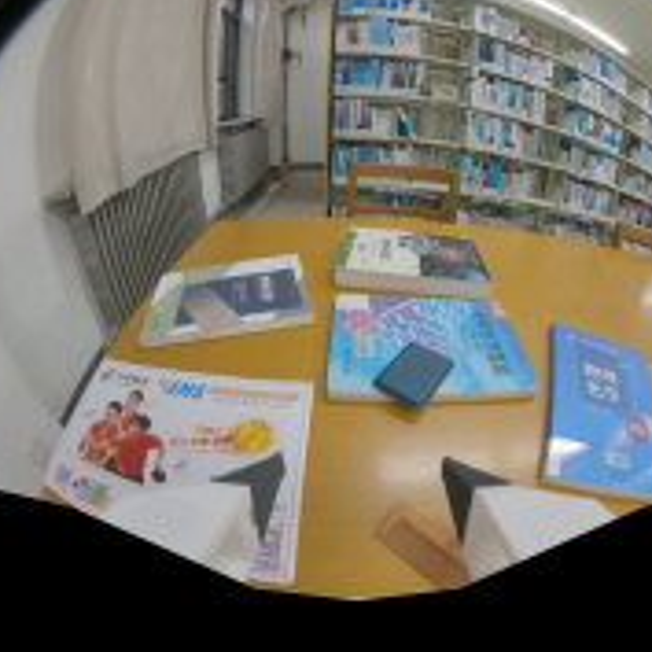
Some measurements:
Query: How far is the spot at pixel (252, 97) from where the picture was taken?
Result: 2.912 m
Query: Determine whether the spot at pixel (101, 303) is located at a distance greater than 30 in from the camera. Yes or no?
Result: yes
